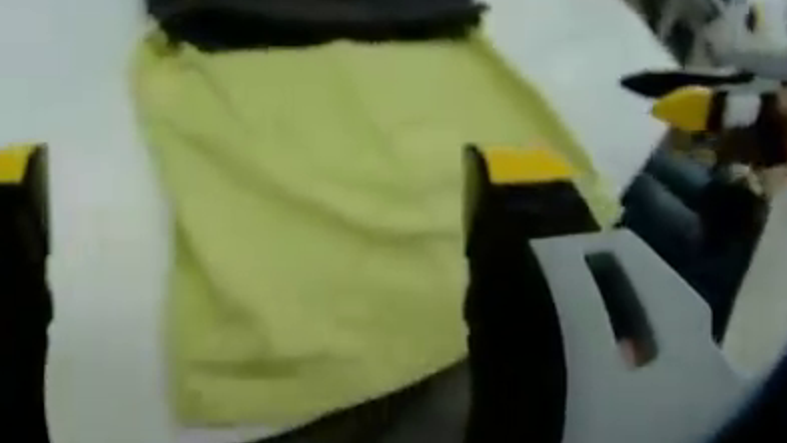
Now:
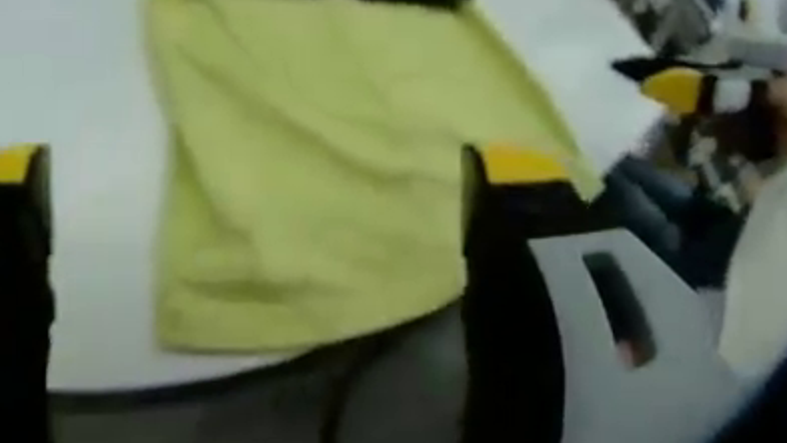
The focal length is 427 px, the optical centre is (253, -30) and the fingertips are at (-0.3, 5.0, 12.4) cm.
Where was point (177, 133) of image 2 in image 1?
[175, 214]
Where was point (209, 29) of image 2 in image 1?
[203, 99]
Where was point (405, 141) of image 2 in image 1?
[416, 199]
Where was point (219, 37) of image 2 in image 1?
[214, 108]
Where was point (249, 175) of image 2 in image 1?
[252, 251]
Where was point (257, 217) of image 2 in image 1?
[262, 295]
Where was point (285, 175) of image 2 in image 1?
[290, 250]
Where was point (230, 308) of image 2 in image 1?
[241, 385]
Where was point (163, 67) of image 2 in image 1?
[156, 145]
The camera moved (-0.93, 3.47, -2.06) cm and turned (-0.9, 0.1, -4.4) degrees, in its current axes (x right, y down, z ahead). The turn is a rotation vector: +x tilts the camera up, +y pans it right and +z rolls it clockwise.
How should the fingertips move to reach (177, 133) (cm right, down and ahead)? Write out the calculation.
Match in image 1: (175, 214)
Lens distortion: too large to triangulate
Estimated depth: about 21.3 cm
Right of the camera: about -4.0 cm
Down from the camera: about 8.6 cm
From the fingertips = (right, down, depth) - fingertips = (-4.0, 8.6, 21.3) - (-0.3, 5.0, 12.4) = (-3.7, 3.6, 8.9) cm
Is that point where the fingertips would close? no
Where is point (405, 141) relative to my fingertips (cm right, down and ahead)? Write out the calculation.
Match in image 1: (416, 199)
Lens distortion: too large to triangulate
Estimated depth: about 25.0 cm
Right of the camera: about 9.9 cm
Down from the camera: about 11.1 cm
From the fingertips = (right, down, depth) - fingertips = (9.9, 11.1, 25.0) - (-0.3, 5.0, 12.4) = (10.2, 6.1, 12.6) cm
Is that point where the fingertips would close? no
